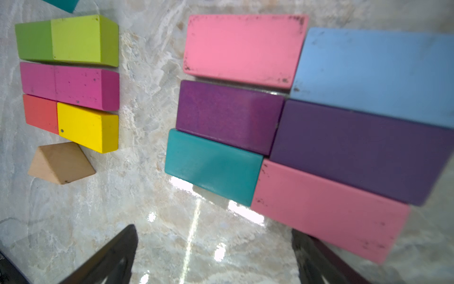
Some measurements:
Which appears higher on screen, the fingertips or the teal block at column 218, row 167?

The teal block at column 218, row 167

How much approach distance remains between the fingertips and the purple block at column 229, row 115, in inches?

0.9

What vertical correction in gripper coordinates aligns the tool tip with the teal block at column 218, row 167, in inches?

1.3 up

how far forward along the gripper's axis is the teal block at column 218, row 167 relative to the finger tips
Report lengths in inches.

0.7

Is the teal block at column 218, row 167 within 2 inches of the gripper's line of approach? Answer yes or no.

Yes

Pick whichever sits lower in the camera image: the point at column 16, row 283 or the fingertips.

The point at column 16, row 283

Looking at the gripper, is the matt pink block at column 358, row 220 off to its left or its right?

right

